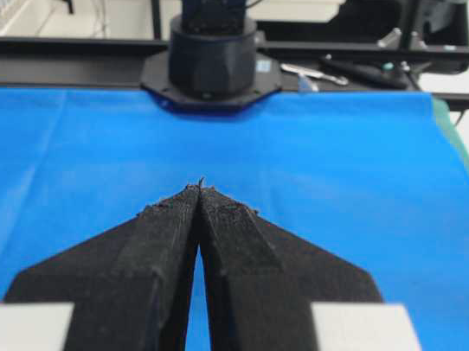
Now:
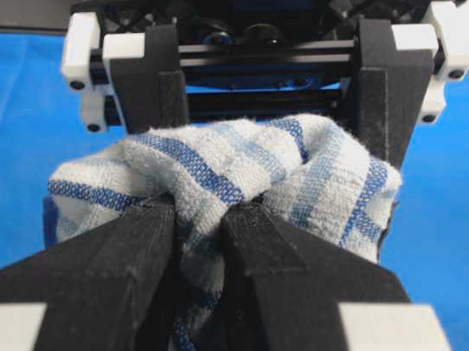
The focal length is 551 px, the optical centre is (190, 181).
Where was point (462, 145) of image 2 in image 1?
[425, 161]
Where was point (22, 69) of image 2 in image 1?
[61, 114]
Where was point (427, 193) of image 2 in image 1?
[396, 193]
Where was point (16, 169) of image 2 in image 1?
[59, 180]
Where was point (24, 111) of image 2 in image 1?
[65, 142]
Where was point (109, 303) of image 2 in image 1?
on the gripper
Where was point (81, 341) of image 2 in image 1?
on the gripper
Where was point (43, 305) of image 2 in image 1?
on the gripper
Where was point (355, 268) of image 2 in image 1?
on the gripper
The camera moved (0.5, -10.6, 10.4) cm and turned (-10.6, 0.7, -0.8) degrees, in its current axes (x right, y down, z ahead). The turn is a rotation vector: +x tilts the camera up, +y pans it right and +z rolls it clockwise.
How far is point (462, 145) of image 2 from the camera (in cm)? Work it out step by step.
Same point in image 1: (425, 161)
Lens distortion: small
Without the rotation = (425, 161) rotated by (10.6, -0.7, 0.8) degrees = (423, 61)
Shift in y = 61 − 145 = -84 px
Pixels from centre = 61 − 181 = -120 px
Depth = (focal length × move down − pixels from centre × move ahead) / shift = (551 × (-10.6) − (-120) × 10.4) / (-84) = (-5840.6 − (-1248)) / (-84) = -4592.6 / (-84) = 54.7 cm
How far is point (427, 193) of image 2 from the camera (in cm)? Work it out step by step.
Same point in image 1: (396, 193)
Lens distortion: small
Without the rotation = (396, 193) rotated by (10.6, -0.7, 0.8) degrees = (391, 93)
Shift in y = 93 − 193 = -100 px
Pixels from centre = 93 − 181 = -88 px
Depth = (focal length × move down − pixels from centre × move ahead) / shift = (551 × (-10.6) − (-88) × 10.4) / (-100) = (-5840.6 − (-915.2)) / (-100) = -4925.4 / (-100) = 49.3 cm
